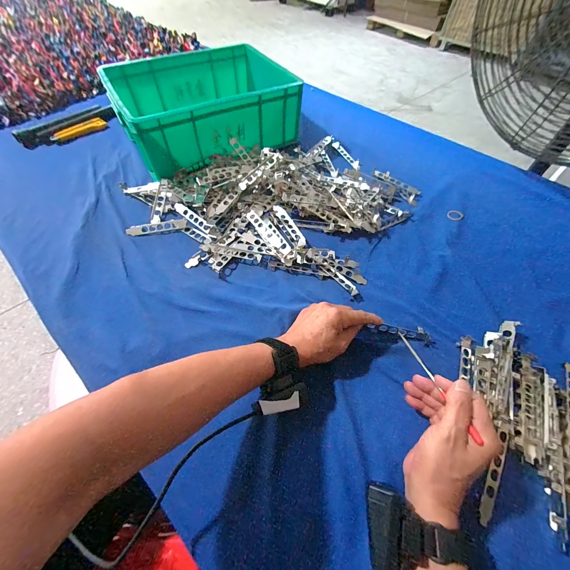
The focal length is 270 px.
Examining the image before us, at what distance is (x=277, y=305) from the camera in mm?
445

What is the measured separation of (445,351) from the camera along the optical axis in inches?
16.16

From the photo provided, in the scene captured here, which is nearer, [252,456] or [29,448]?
[29,448]

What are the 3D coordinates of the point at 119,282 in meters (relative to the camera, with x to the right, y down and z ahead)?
(-0.292, -0.004, 0.472)

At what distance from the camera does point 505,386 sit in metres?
0.367

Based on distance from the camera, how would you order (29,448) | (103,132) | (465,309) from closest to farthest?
(29,448)
(465,309)
(103,132)

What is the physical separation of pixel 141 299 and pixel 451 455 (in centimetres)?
47.3

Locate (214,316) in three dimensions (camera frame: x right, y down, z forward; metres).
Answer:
(-0.117, 0.052, 0.442)

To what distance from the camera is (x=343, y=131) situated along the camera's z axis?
786 millimetres

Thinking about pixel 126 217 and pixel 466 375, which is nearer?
pixel 466 375

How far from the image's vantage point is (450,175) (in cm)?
67.4

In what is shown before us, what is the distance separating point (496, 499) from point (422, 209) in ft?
1.685

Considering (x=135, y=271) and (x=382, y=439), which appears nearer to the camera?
(x=382, y=439)

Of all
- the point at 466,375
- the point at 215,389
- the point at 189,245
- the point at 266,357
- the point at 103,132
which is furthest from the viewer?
the point at 103,132

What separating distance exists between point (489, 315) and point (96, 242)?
725 millimetres

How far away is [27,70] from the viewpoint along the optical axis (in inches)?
34.41

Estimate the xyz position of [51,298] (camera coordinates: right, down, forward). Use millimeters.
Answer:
(-397, 24, 453)

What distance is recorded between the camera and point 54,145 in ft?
2.300

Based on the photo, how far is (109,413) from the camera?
185 millimetres

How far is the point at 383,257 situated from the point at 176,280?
1.288ft

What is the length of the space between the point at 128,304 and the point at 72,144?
0.580m

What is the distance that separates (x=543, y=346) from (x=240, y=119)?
0.721m

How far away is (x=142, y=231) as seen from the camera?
1.779 ft
